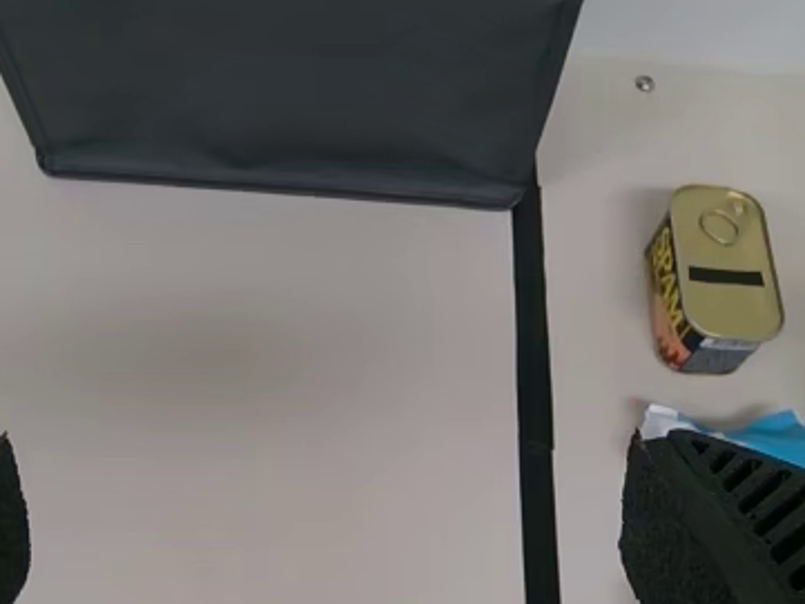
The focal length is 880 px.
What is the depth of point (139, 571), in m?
0.431
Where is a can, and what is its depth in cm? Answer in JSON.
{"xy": [710, 252], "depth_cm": 48.3}
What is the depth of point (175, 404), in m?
0.469
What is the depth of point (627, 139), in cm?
57.0
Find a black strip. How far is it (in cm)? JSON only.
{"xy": [531, 315], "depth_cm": 50.7}
